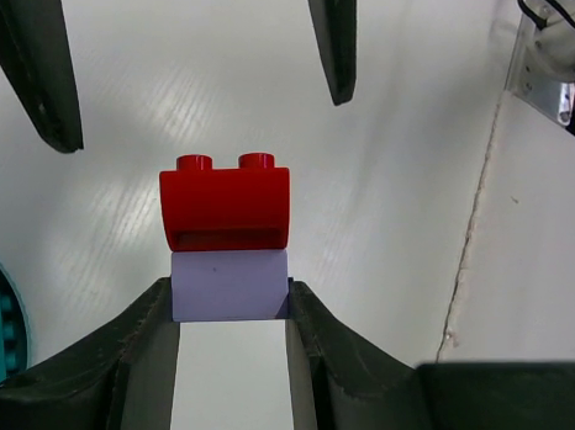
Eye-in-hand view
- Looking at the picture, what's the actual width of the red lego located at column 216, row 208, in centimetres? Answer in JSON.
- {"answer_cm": 3.1}
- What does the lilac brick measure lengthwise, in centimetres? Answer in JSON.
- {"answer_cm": 3.1}
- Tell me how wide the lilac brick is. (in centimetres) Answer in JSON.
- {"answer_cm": 1.8}
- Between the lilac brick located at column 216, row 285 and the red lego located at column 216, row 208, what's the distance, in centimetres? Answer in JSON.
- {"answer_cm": 2.2}
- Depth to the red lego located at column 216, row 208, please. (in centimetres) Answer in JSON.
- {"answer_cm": 12.0}
